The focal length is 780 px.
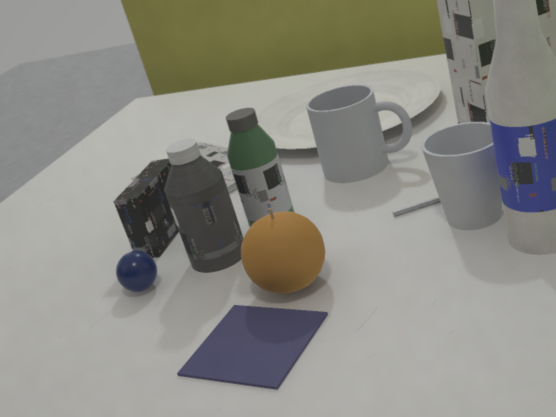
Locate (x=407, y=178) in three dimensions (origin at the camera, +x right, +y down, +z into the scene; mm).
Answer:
(138, -32, 827)

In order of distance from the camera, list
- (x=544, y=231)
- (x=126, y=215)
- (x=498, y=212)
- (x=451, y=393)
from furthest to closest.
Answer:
(x=126, y=215), (x=498, y=212), (x=544, y=231), (x=451, y=393)

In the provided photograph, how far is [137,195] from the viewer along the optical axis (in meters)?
0.791

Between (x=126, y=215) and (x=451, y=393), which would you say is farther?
(x=126, y=215)

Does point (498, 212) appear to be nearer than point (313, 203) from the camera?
Yes

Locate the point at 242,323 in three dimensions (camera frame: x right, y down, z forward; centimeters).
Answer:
(-3.0, 9.7, 65.7)

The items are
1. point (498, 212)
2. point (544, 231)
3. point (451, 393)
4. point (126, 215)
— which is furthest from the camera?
point (126, 215)

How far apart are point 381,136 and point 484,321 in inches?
12.77

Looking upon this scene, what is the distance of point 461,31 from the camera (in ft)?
2.527

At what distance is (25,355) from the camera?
70.9 centimetres

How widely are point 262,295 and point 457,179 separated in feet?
0.652

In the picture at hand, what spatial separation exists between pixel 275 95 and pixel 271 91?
0.025m

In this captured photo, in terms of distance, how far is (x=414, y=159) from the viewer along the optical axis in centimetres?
86.5

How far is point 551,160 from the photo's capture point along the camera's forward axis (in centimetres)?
59.8

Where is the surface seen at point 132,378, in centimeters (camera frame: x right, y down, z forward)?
(-11.8, 13.8, 63.3)

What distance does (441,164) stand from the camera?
670 mm

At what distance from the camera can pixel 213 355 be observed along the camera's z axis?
0.627 meters

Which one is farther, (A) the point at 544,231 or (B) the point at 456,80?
(B) the point at 456,80

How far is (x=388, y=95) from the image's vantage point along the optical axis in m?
1.061

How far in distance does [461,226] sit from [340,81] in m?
0.485

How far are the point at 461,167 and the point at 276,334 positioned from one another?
0.212m

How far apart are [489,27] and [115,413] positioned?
494mm

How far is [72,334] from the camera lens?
72.0cm
